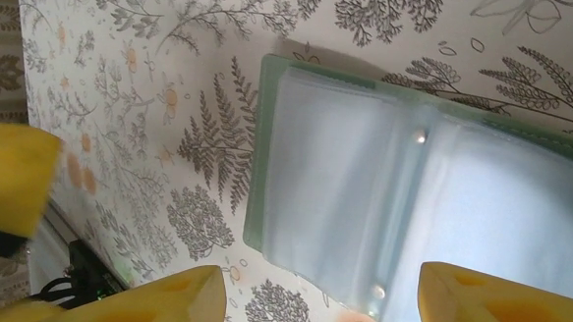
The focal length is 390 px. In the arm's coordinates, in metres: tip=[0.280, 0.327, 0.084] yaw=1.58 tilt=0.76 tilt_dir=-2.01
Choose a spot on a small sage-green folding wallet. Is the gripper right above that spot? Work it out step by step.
Small sage-green folding wallet: pixel (380, 179)
Spot straight below the gripper: (439, 207)
Error right in the image ~ -0.026 m
Error up in the image ~ 0.008 m
Image right, in the arm's axes = (cos(yaw), sin(yaw)) = (cos(1.58), sin(1.58)) = (-0.009, 1.000)
Image up, in the arm's axes = (-sin(yaw), cos(yaw)) = (-1.000, -0.009)
Move = error right * image right + error up * image up = -0.026 * (-0.009, 1.000) + 0.008 * (-1.000, -0.009) = (-0.008, -0.026) m
Target = tip + move = (0.280, 0.327) + (-0.008, -0.026) = (0.272, 0.301) m
Length of the move = sqrt((-0.008)**2 + (-0.026)**2) = 0.027 m
Lined up (within 0.02 m)? 0.027 >= 0.02, so no
